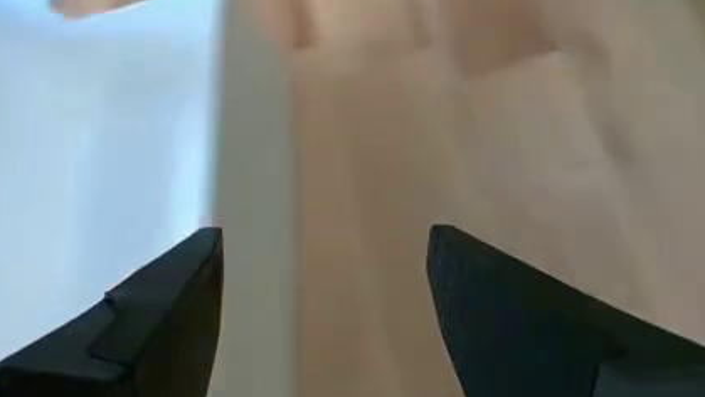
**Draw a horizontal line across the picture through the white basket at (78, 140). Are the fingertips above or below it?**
Below

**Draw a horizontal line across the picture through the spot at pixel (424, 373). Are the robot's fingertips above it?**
Yes

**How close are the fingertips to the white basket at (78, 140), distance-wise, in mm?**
Roughly 224 millimetres

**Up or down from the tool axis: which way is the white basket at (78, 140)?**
Down

